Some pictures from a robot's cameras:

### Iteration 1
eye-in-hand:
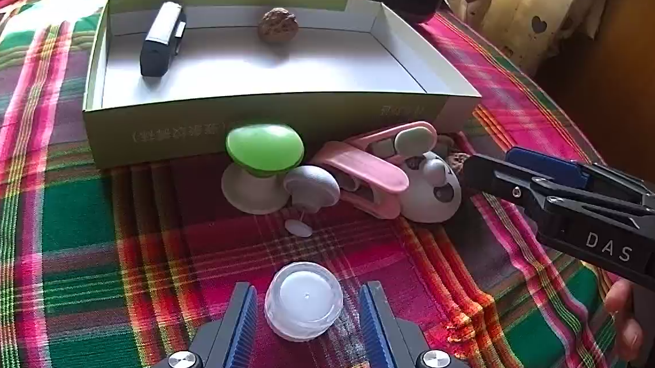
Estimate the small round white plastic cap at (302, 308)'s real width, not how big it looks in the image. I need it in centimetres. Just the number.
2.7


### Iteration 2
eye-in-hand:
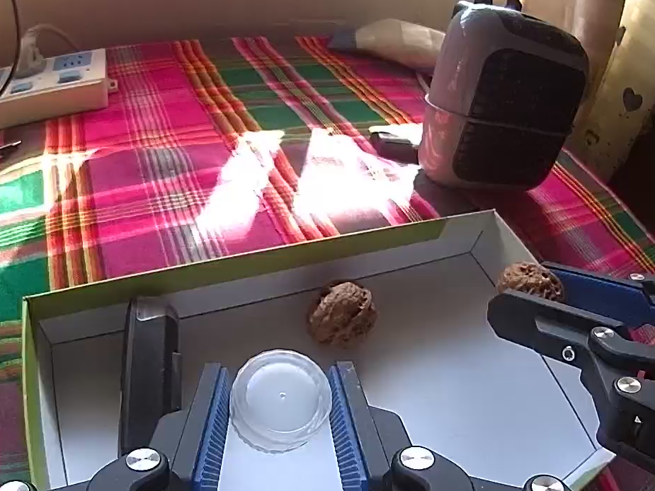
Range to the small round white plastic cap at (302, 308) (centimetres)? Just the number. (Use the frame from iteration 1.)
11.9

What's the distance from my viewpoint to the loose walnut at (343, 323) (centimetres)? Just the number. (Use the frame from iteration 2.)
17.7

